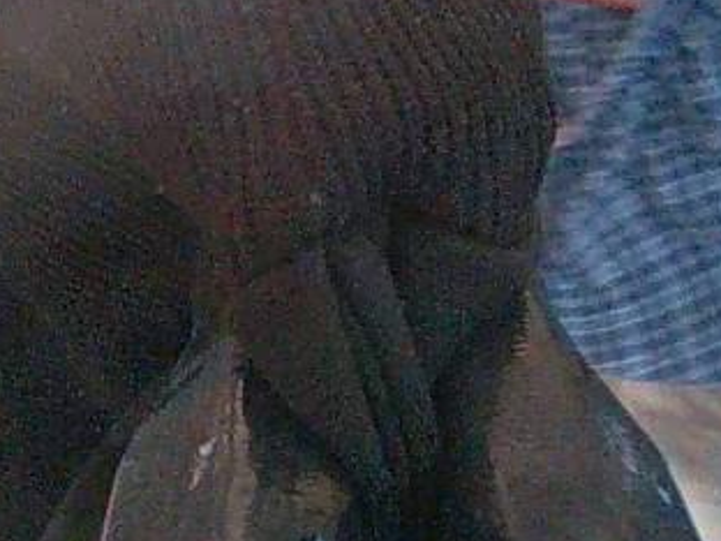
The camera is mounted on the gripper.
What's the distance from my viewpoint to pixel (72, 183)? 8.6 centimeters
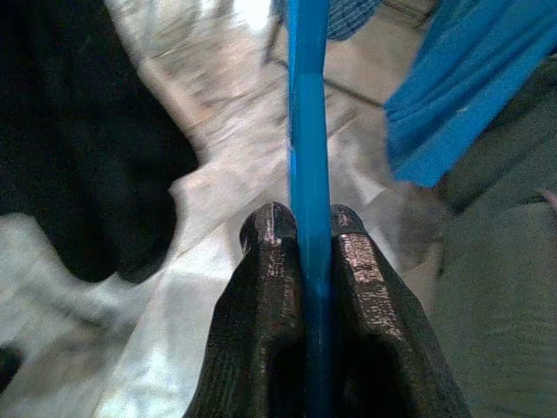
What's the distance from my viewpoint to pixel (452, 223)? 93.9 centimeters
